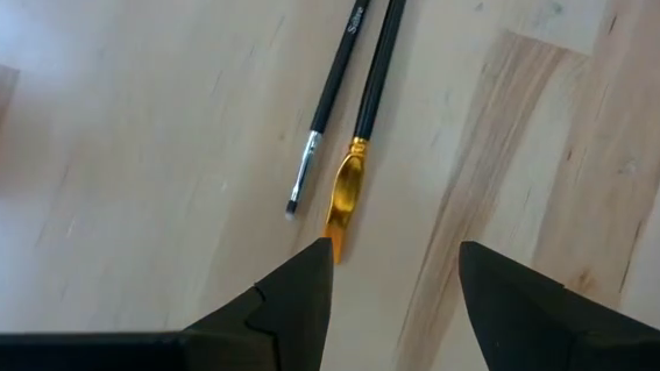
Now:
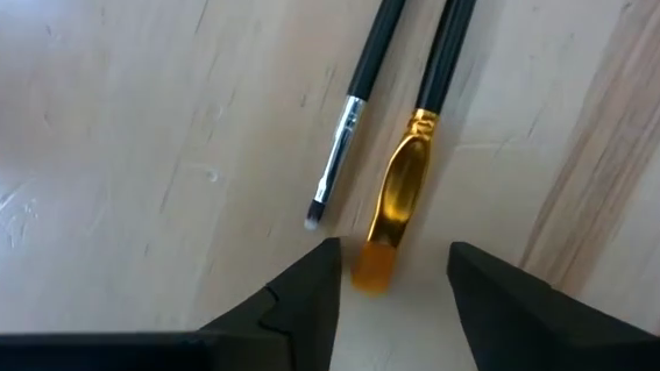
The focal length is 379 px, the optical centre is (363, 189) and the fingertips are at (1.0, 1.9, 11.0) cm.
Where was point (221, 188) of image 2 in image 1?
[229, 195]
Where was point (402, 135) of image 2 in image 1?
[345, 154]
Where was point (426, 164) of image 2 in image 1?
[362, 174]
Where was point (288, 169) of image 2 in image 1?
[274, 181]
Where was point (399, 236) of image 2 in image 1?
[347, 222]
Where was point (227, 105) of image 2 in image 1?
[233, 139]
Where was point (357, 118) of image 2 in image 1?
[316, 145]
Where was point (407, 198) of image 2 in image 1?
[351, 195]
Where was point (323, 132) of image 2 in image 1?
[296, 156]
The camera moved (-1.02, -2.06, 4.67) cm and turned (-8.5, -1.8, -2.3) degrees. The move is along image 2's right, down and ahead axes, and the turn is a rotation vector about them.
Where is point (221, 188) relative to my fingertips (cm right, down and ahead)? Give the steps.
Same point in image 1: (229, 195)
Lens distortion: small
Corrected for the turn = (229, 195) rotated by (8.5, 1.8, 2.3) degrees = (242, 134)
Shift in y = 134 - 188 = -54 px
Pixels from centre = 134 - 189 = -55 px
Depth = (focal length * move down - pixels from centre * move ahead) / shift = (379 * (-2.06) - (-55) * 4.67) / (-54) = (-780.74 - (-256.85)) / (-54) = -523.89 / (-54) = 9.7 cm
Right of the camera = (x - centre x) * depth / focal length = (221 - 363) * 9.7 / 379 = -3.6 cm
Down from the camera = (y - centre y) * depth / focal length = (188 - 189) * 9.7 / 379 = 0.0 cm
From the fingertips = (right, down, depth) - fingertips = (-3.6, 0.0, 9.7) - (1.0, 1.9, 11.0) = (-4.6, -1.9, -1.3) cm
Would the fingertips close on that exact spot? no
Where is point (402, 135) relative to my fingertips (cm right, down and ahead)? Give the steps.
Same point in image 1: (345, 154)
Lens distortion: small
Corrected for the turn = (345, 154) rotated by (8.5, 1.8, 2.3) degrees = (359, 96)
Shift in x = 359 - 402 = -43 px
Pixels from centre = 359 - 363 = -4 px
Depth = (focal length * move right - pixels from centre * move ahead) / shift = (379 * (-1.02) - (-4) * 4.67) / (-43) = (-386.58 - (-18.68)) / (-43) = -367.9 / (-43) = 8.6 cm
Right of the camera = (x - centre x) * depth / focal length = (402 - 363) * 8.6 / 379 = 0.9 cm
Down from the camera = (y - centre y) * depth / focal length = (135 - 189) * 8.6 / 379 = -1.2 cm
From the fingertips = (right, down, depth) - fingertips = (0.9, -1.2, 8.6) - (1.0, 1.9, 11.0) = (-0.1, -3.1, -2.4) cm
Would the fingertips close on that exact spot? no
